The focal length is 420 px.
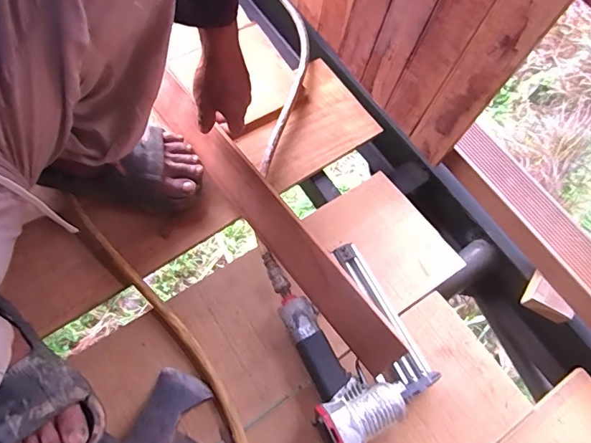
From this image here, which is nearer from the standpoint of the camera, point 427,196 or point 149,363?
point 149,363

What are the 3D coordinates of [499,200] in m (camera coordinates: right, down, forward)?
(0.299, -0.031, 0.641)

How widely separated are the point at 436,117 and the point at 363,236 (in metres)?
0.207

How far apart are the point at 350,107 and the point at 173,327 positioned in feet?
1.543

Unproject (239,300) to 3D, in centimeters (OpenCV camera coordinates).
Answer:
(-7.8, 11.0, 58.6)

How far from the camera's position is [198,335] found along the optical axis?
0.563m

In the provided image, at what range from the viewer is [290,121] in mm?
722

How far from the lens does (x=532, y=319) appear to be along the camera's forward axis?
0.773 m

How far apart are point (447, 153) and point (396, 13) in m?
0.216

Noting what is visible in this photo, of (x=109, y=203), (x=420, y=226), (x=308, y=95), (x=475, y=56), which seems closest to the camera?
(x=475, y=56)

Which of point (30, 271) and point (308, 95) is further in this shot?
point (308, 95)

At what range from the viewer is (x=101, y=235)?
588 mm

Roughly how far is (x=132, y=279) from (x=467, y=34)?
532 mm

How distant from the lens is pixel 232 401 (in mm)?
536

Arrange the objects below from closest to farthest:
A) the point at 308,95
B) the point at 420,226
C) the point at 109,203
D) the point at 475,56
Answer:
the point at 475,56, the point at 109,203, the point at 420,226, the point at 308,95

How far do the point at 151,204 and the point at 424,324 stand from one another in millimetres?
425

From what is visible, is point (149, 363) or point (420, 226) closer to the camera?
point (149, 363)

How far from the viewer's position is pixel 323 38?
0.792 meters

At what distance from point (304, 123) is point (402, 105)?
0.527 ft

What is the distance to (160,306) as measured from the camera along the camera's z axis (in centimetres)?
55.9

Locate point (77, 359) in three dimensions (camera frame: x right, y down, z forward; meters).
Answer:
(-0.286, 0.182, 0.544)

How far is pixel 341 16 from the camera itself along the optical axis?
712 mm

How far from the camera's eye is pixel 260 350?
56.8cm
